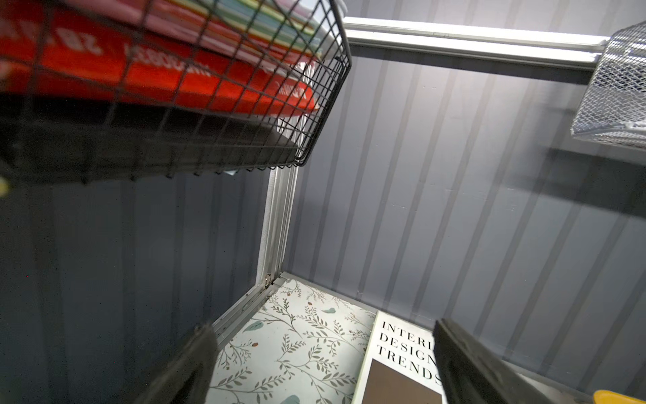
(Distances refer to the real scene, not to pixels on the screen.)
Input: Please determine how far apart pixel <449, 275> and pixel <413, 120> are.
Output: approximately 27.5 centimetres
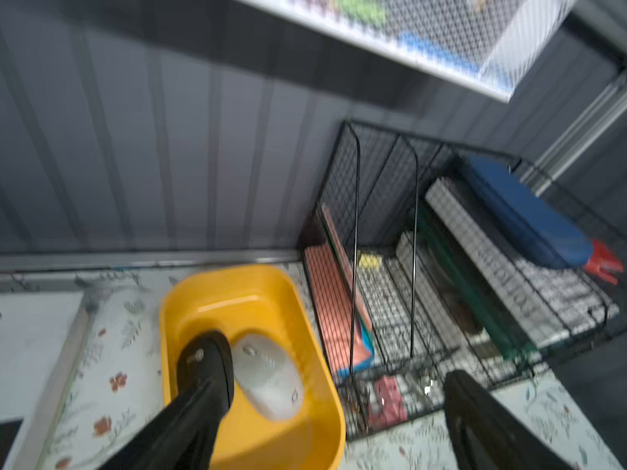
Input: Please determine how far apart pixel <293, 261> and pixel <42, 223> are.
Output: approximately 34.8 centimetres
